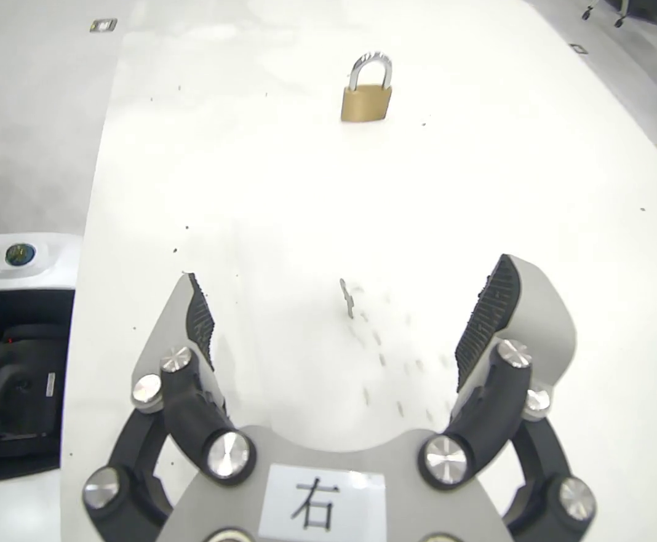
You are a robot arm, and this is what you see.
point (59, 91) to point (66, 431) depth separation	123.7 cm
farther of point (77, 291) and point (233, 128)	point (233, 128)
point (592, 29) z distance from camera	206.2 cm
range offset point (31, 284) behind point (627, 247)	29.7 cm
